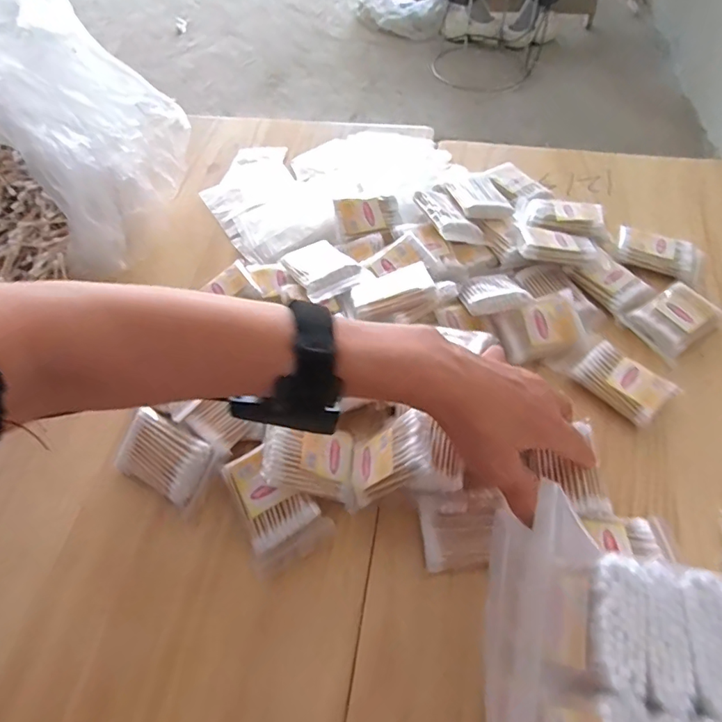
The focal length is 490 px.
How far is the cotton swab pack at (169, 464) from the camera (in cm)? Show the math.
Edges: (126, 432), (207, 482)
Actual size ≈ 7.8 cm
Apparent size = sqrt((207 - 126)^2 + (482 - 432)^2) = 95 px
Distance from the camera = focal length * actual size / apparent size = 490 * 7.8 / 95 = 40.2 cm
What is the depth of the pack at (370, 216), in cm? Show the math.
Edges: (336, 217), (397, 206)
Actual size ≈ 6.8 cm
Apparent size = sqrt((397 - 336)^2 + (217 - 206)^2) = 62 px
Distance from the camera = focal length * actual size / apparent size = 490 * 6.8 / 62 = 53.7 cm
